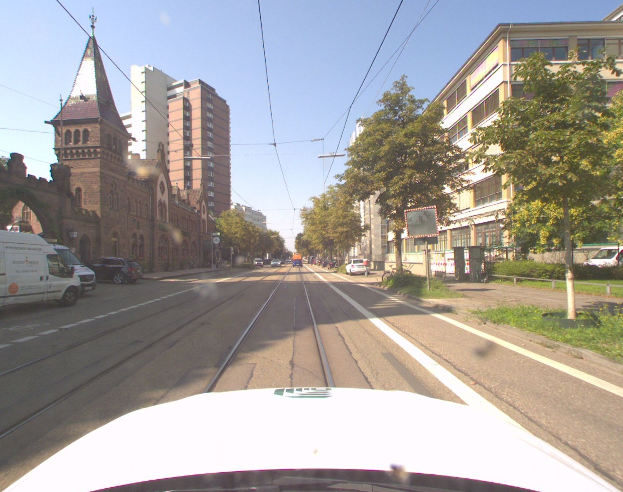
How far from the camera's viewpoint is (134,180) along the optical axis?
31884 mm

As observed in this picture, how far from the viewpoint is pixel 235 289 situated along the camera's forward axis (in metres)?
17.9

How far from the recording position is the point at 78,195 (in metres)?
26.4

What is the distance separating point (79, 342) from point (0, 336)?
2563mm

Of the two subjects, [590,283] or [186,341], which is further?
[590,283]

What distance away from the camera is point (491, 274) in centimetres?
1804

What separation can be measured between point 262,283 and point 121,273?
8862 mm

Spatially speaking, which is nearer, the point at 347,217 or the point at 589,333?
the point at 589,333

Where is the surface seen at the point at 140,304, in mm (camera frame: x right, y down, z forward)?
(-6135, 2087, 12320)

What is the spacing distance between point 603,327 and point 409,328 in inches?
132

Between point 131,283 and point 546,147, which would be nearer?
point 546,147

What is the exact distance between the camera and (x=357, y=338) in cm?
667

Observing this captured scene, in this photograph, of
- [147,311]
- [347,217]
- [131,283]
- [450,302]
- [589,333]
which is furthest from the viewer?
[347,217]

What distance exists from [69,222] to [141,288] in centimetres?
851

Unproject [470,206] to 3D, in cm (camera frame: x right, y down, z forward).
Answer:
(1679, -414, 3824)

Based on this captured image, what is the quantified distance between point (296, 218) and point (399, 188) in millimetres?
38443

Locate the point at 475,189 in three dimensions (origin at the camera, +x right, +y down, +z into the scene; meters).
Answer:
(8.11, -2.75, 17.94)

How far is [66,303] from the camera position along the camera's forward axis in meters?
12.3

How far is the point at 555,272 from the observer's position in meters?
16.7

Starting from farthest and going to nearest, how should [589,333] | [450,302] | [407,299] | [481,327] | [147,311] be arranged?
[407,299] > [450,302] > [147,311] > [481,327] > [589,333]

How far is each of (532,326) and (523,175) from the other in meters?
2.89

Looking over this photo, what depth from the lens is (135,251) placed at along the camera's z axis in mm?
31947

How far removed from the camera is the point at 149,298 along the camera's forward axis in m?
14.4
